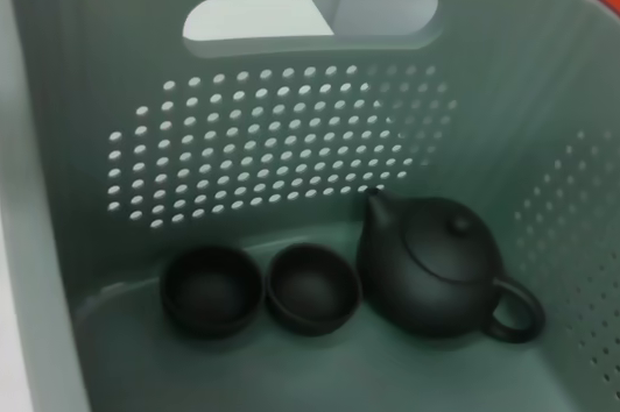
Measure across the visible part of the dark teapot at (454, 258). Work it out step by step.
True span ≈ 7.0 cm
Opposite edges: (444, 335), (462, 205)
Span in the image = √((462 − 444)² + (335 − 205)²) = 131 px
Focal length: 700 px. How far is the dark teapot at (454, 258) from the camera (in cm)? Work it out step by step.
Depth = focal length × true span ÷ span in the image = 700 × 7.0 ÷ 131 = 37.4 cm
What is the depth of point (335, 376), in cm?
34.8
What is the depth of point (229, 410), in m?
0.321
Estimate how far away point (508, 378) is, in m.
0.380
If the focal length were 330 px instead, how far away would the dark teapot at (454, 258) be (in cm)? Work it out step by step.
Depth = focal length × true span ÷ span in the image = 330 × 7.0 ÷ 131 = 17.6 cm
